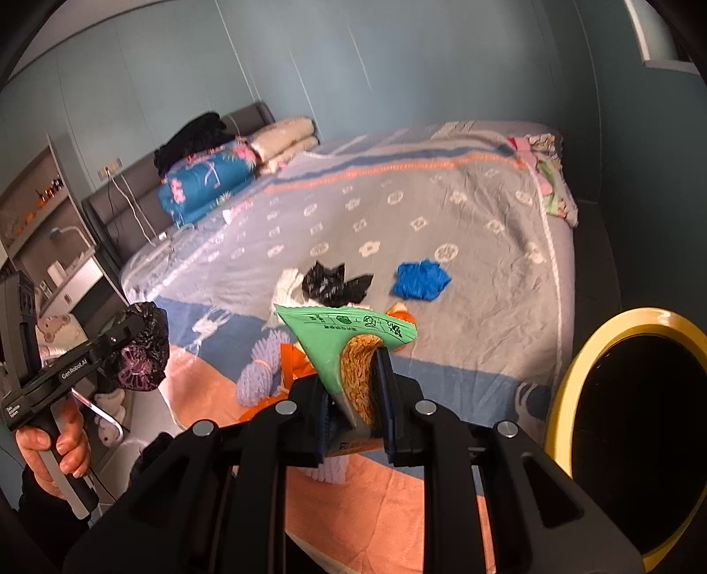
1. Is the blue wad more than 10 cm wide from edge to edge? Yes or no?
no
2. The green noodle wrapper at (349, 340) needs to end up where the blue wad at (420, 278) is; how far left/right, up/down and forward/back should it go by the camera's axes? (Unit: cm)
right by 9.5 cm, then up by 3.3 cm, then forward by 27.2 cm
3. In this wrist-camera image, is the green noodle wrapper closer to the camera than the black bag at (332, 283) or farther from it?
closer
